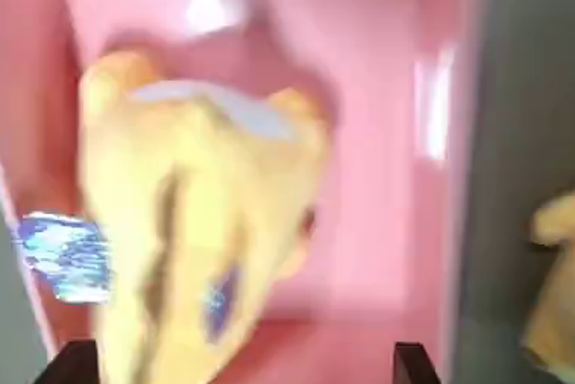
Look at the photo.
Lining up the fingers on the yellow doll @ 202,173 means moving them 3.1 cm to the left and 3.1 cm up.
To be level with the yellow doll @ 202,173, the gripper must still advance 13.1 cm.
